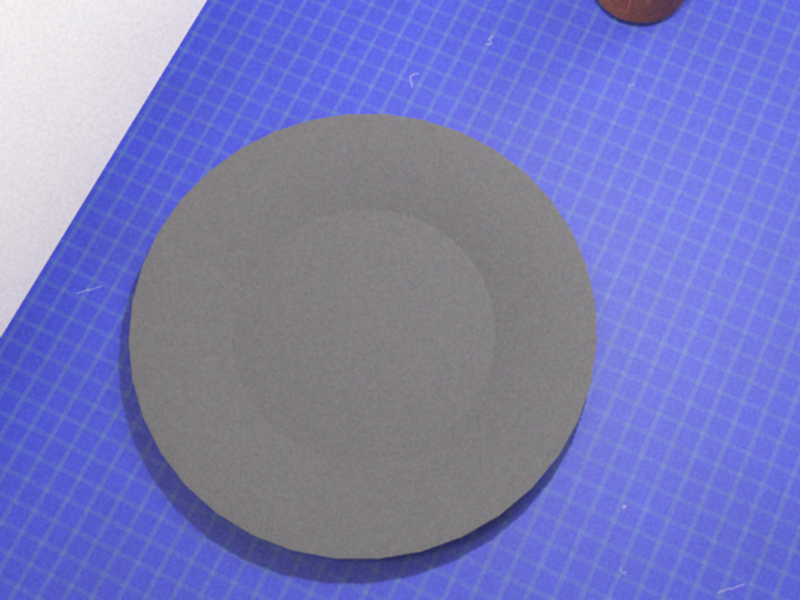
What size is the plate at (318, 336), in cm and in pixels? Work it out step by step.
Actual size ≈ 23.2 cm
Edge pixels: (129, 336), (596, 336)
Size in pixels = 596 − 129 = 467 px
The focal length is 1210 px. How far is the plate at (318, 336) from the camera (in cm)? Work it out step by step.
Depth = focal length × actual size ÷ size in pixels = 1210 × 23.2 ÷ 467 = 60.1 cm
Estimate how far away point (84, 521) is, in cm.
59.2
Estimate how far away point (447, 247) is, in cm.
63.0
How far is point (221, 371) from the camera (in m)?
0.61
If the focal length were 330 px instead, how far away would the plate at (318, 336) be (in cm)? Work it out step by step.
Depth = focal length × actual size ÷ size in pixels = 330 × 23.2 ÷ 467 = 16.4 cm
